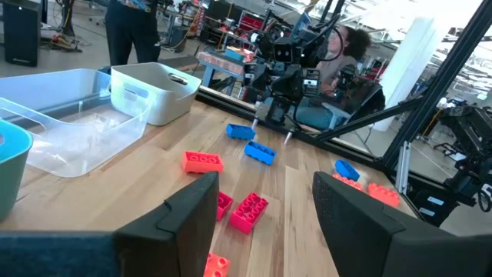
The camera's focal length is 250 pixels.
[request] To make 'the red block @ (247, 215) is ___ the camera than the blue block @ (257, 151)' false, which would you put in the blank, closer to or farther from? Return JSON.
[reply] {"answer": "farther from"}
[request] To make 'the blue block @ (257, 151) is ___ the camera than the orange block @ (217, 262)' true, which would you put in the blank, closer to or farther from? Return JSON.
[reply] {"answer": "farther from"}
